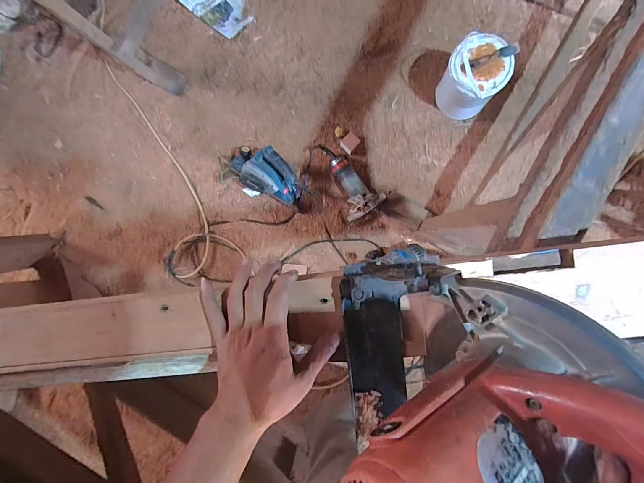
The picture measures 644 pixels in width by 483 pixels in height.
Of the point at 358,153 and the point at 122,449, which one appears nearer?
the point at 122,449

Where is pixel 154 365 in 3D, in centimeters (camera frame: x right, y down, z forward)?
(-20.7, 15.4, 39.4)

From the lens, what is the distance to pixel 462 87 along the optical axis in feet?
3.057

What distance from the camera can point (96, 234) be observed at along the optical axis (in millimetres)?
1167

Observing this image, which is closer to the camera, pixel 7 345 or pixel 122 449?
pixel 7 345

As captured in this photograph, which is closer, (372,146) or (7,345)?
(7,345)

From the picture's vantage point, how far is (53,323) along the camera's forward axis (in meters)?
0.388

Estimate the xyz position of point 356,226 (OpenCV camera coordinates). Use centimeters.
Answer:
(12.5, -5.6, 116.9)

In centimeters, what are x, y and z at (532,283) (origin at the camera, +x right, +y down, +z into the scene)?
(23.1, 4.6, 34.8)

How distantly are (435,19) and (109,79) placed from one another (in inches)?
46.62

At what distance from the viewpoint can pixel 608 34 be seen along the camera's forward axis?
0.418 meters

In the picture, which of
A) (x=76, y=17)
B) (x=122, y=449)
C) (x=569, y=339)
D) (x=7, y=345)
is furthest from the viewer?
(x=76, y=17)

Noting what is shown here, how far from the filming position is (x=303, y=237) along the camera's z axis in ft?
3.891

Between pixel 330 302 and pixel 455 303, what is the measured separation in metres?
0.133

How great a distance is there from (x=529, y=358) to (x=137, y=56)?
1408 millimetres

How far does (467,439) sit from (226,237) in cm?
112.4

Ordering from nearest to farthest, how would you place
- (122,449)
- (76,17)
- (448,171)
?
(122,449), (76,17), (448,171)

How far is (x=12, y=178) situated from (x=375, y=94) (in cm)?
140.0

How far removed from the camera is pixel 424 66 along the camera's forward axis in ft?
3.614

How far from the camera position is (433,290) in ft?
1.003

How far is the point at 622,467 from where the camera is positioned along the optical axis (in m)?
0.177

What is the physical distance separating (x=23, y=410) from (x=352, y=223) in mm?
1247

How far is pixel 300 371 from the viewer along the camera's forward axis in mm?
334
